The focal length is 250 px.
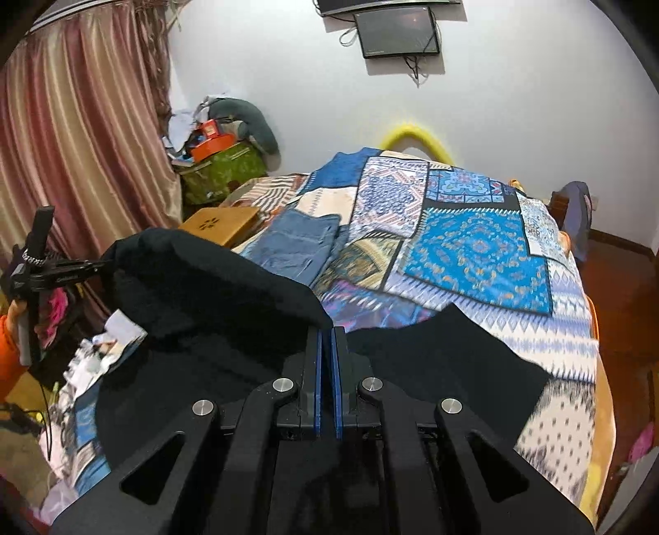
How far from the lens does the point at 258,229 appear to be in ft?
2.82

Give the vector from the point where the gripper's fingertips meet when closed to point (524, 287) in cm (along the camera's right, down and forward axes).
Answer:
(30.2, -1.5, 16.5)

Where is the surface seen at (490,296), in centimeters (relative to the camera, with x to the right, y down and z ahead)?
(24.3, 3.4, 30.8)

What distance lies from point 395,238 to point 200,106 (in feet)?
5.55

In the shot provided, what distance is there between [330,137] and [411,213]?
1108 mm

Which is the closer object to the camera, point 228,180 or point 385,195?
point 385,195

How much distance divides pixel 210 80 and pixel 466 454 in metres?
2.12

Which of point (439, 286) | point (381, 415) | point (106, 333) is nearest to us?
point (381, 415)

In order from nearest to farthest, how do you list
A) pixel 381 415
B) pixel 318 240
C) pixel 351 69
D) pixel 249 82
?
pixel 381 415 < pixel 318 240 < pixel 351 69 < pixel 249 82

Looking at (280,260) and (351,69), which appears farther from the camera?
(351,69)

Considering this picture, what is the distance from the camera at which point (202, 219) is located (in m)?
0.85

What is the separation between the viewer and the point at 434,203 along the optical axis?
51.6 cm

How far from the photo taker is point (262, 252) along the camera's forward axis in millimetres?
536

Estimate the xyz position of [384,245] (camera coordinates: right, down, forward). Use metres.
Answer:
(0.101, -0.046, 0.402)

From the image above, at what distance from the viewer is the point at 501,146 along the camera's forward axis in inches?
38.26

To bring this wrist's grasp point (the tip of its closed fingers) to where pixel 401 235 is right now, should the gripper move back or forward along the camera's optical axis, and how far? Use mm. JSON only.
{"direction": "forward", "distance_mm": 315}

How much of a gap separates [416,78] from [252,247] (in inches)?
46.22

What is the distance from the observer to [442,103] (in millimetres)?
978

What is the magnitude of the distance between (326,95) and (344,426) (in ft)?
5.09

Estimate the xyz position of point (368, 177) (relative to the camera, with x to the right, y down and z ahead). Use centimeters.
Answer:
(11.7, -24.3, 60.3)

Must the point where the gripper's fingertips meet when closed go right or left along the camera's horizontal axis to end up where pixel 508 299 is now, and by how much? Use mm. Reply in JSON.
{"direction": "right", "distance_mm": 268}

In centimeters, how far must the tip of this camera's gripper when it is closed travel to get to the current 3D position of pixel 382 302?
19.3

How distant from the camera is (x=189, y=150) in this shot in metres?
1.36

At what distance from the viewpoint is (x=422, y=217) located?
0.51 meters

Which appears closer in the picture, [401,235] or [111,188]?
[401,235]

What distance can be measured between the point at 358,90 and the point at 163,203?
1388 millimetres

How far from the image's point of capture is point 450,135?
107.8 cm
